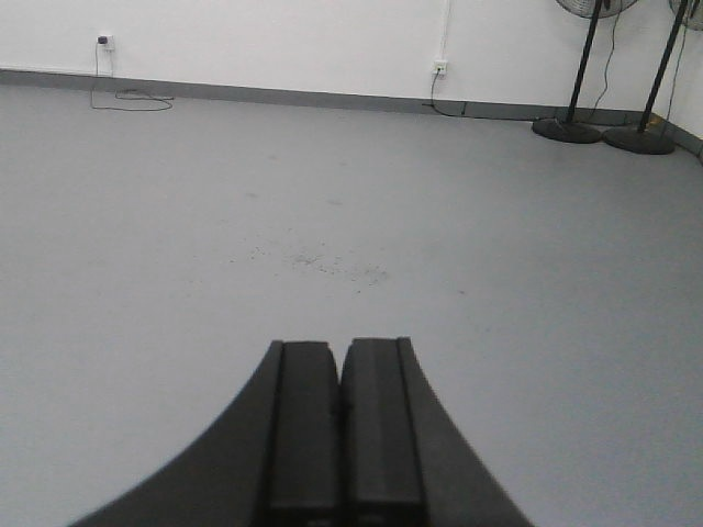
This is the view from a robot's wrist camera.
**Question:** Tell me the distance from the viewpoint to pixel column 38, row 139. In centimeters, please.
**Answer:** I'd say 276.7 centimeters.

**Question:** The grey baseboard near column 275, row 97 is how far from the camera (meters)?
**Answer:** The camera is 3.608 meters from the grey baseboard near column 275, row 97.

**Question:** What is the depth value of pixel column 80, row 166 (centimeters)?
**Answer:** 250.6 centimeters or so.

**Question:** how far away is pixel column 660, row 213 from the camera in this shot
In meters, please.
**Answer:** About 2.404 meters from the camera.

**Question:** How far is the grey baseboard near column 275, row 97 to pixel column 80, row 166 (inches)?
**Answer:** roughly 58.0 inches

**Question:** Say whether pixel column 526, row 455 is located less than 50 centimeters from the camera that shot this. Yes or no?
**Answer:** no

